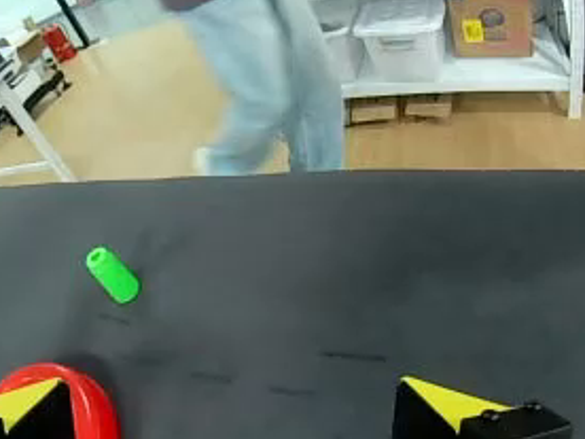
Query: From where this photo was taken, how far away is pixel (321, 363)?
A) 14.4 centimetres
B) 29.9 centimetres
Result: B)
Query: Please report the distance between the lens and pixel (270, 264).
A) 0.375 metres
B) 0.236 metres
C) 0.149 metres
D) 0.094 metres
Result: A)
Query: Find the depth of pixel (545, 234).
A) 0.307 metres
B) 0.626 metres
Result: A)
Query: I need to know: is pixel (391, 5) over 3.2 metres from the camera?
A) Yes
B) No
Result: B)
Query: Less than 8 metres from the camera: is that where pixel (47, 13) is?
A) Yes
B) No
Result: A)
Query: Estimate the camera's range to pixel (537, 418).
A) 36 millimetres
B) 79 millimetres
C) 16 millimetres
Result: B)
